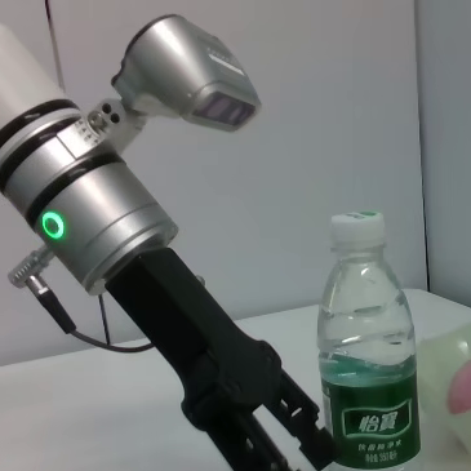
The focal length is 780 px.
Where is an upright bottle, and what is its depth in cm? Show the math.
Location: (368, 374)
Edge pixels: (319, 362), (416, 358)
Size in the image = sqrt((416 - 319)^2 + (362 - 358)^2) = 97 px
True size ≈ 5.8 cm
Depth = focal length * true size / size in the image = 780 * 5.8 / 97 = 46.6 cm
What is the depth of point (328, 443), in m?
0.451
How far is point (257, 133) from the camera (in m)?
0.895
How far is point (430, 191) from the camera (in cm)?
98.5
